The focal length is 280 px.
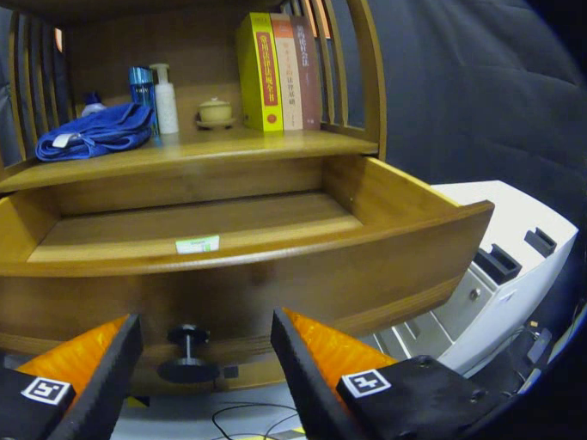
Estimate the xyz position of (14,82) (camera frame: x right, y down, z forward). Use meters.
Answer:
(-0.434, -0.272, 0.232)

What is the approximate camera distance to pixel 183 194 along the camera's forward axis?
477 millimetres

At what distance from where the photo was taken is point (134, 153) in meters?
0.360

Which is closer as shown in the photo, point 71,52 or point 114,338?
point 114,338

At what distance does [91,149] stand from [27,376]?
42.0 centimetres

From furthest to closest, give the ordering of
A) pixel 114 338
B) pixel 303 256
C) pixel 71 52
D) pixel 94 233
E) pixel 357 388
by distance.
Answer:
pixel 71 52
pixel 94 233
pixel 303 256
pixel 114 338
pixel 357 388

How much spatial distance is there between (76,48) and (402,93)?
1133 millimetres

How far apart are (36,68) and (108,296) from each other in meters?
0.575

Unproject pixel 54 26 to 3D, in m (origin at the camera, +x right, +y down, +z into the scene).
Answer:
(-0.533, -0.576, 0.336)

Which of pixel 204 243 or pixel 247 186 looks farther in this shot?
pixel 247 186

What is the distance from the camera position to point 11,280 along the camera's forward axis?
0.106 m

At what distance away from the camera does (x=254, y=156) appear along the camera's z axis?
1.117ft

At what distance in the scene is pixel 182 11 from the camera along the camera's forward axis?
0.514 meters

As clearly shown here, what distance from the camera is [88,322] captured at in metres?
0.138

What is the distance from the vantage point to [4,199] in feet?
0.748

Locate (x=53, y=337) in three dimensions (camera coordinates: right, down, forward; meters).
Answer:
(-0.167, 0.108, 0.136)

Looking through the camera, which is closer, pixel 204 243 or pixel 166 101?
pixel 204 243

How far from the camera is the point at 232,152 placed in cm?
33.5

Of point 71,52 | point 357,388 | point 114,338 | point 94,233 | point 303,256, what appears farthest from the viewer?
point 71,52

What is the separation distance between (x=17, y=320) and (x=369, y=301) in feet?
0.893

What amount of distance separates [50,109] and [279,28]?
521 mm

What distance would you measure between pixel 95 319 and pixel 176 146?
0.341 metres

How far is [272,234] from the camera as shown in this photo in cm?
40.5
